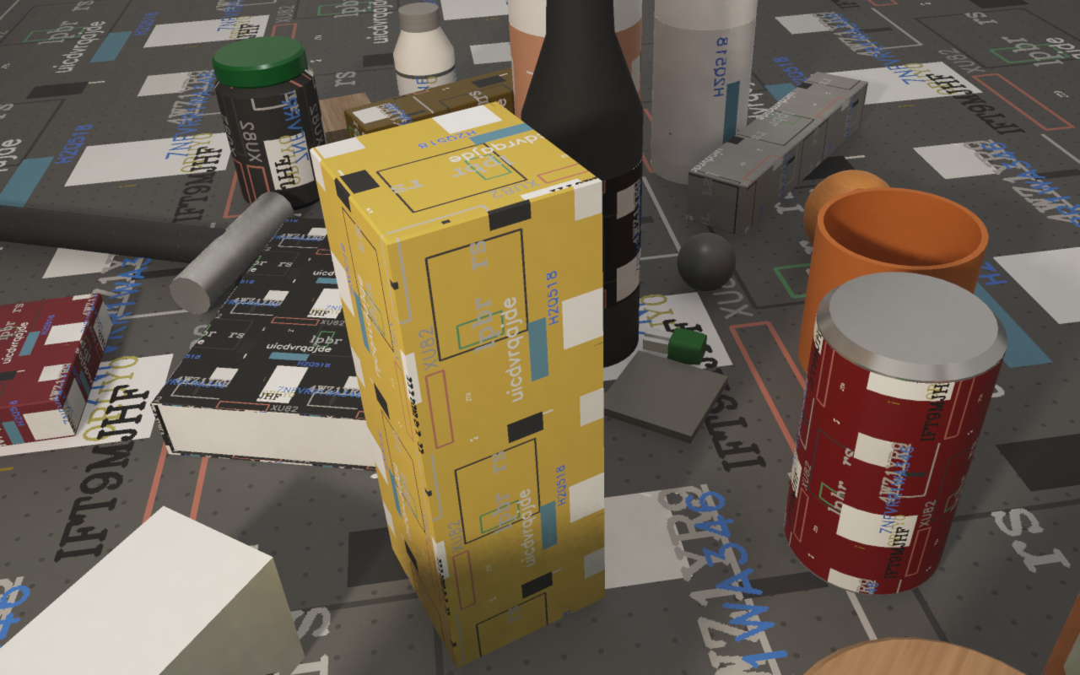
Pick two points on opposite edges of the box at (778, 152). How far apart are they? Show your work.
Actual size ≈ 5.4 cm
Opposite edges: (751, 122), (802, 178)
Apparent size = √((802 − 751)² + (178 − 122)²) = 76 px
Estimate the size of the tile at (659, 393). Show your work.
Actual size ≈ 5.3 cm
Opposite edges: (616, 379), (711, 410)
Apparent size = √((711 − 616)² + (410 − 379)²) = 100 px
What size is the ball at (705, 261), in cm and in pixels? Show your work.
Actual size ≈ 3.4 cm
Opposite edges: (677, 261), (735, 261)
Apparent size = 735 − 677 = 58 px
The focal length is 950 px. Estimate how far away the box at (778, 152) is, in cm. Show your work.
Distance from the camera = focal length × actual size / apparent size = 950 × 5.4 / 76 = 67.5 cm
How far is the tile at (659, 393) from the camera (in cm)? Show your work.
Distance from the camera = focal length × actual size / apparent size = 950 × 5.3 / 100 = 50.4 cm
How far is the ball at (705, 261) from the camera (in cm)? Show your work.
Distance from the camera = focal length × actual size / apparent size = 950 × 3.4 / 58 = 55.7 cm
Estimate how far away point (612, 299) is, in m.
0.498
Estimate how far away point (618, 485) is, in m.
0.451
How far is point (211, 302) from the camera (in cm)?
57.7
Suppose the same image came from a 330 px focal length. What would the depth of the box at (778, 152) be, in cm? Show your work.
Distance from the camera = focal length × actual size / apparent size = 330 × 5.4 / 76 = 23.4 cm
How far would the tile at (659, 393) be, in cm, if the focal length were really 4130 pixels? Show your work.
Distance from the camera = focal length × actual size / apparent size = 4130 × 5.3 / 100 = 218.9 cm
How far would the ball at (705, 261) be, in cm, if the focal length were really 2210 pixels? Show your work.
Distance from the camera = focal length × actual size / apparent size = 2210 × 3.4 / 58 = 129.6 cm
